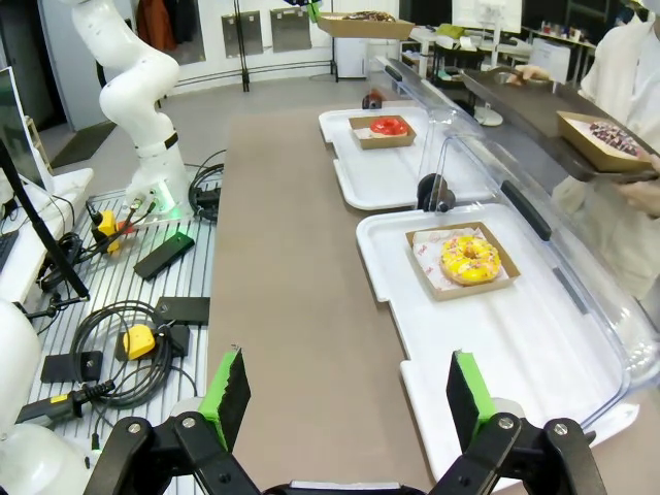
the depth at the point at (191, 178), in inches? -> 40.8 in.
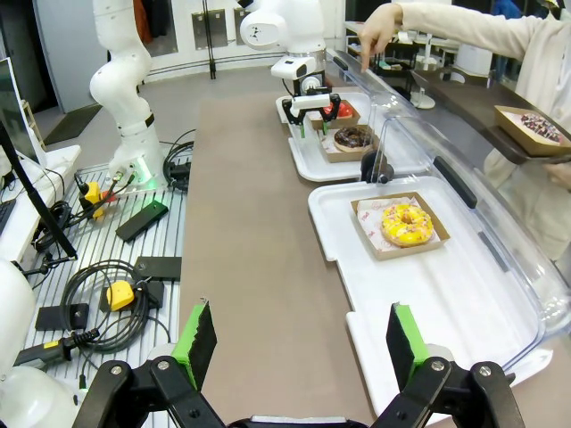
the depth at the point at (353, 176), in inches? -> 25.9 in.
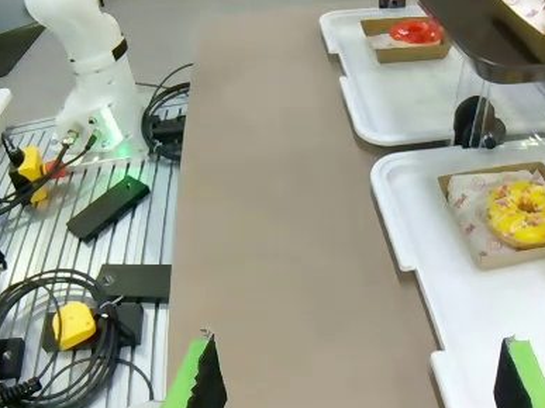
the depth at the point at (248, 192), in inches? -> 25.1 in.
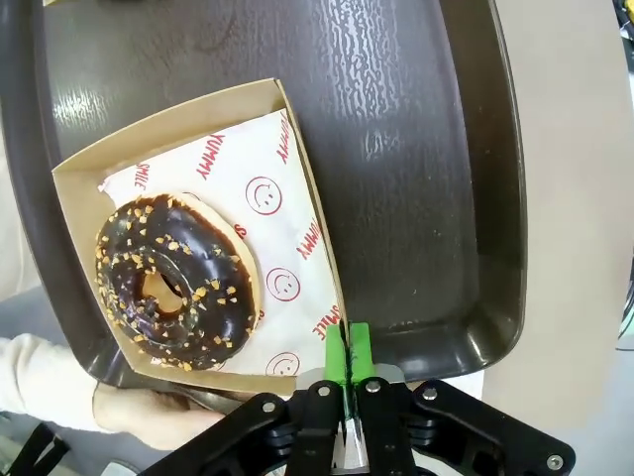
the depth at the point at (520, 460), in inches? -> 2.2 in.
